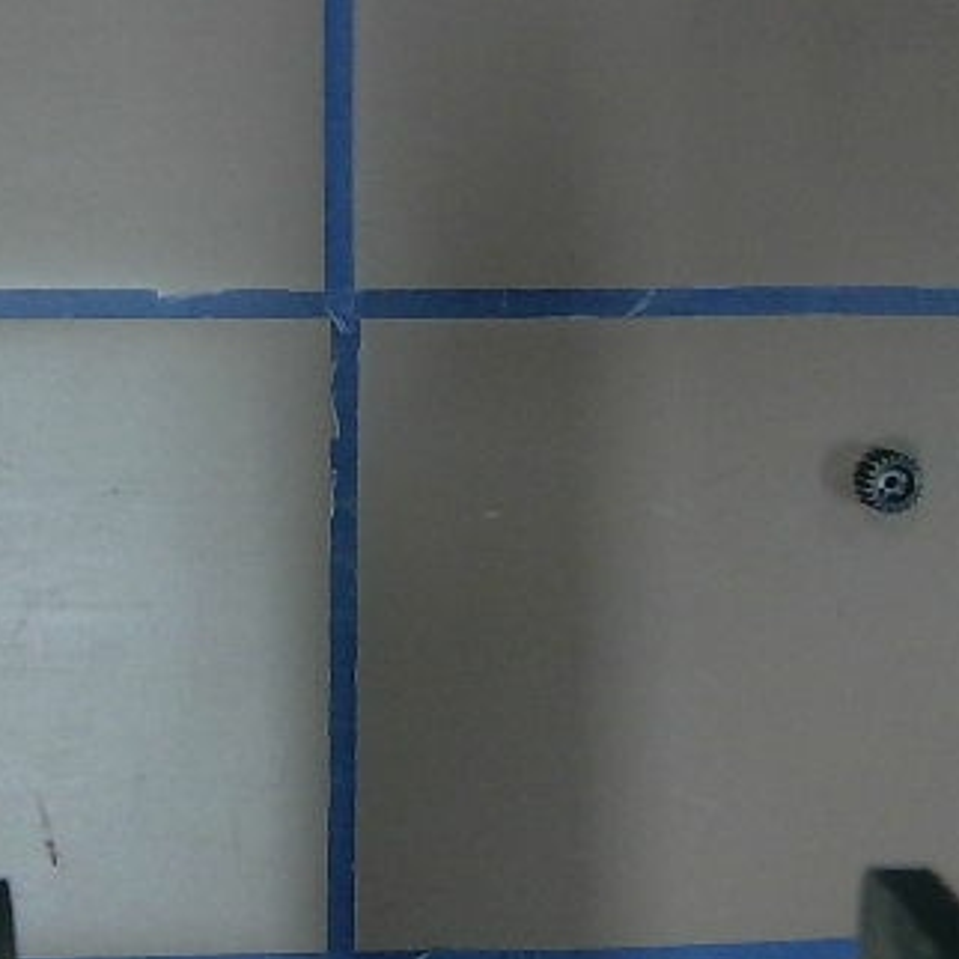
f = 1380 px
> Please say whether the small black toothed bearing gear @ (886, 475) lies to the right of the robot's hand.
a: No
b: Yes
b
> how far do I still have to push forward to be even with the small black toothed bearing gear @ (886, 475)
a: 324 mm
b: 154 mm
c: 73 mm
a
